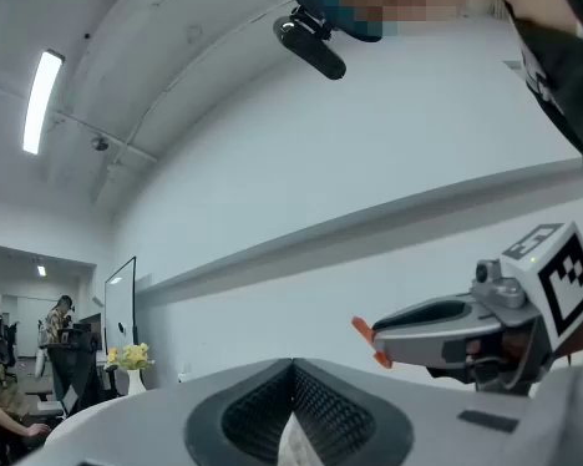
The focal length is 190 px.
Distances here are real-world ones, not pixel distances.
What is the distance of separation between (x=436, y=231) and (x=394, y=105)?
0.643 m

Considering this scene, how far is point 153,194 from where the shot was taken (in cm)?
174.1

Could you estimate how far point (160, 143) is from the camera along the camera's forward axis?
6.067 ft

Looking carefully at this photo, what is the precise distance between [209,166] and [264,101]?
2.021ft

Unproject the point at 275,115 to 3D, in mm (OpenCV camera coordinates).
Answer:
(-97, -766, 1150)

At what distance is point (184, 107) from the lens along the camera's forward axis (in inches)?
62.75

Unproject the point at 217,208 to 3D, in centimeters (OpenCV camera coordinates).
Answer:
(-45.5, -15.8, 112.9)

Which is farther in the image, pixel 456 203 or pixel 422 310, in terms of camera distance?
pixel 456 203

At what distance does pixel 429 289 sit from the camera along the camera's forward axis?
2.080 ft

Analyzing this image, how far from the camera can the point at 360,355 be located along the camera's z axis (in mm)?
674

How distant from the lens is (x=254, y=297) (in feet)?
3.296

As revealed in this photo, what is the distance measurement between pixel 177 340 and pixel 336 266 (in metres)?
1.417

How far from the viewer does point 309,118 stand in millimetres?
1005

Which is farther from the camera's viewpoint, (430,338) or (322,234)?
(322,234)

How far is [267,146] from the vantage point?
1.088 m

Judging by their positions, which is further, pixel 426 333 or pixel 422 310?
pixel 422 310

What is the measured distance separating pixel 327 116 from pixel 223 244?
897mm
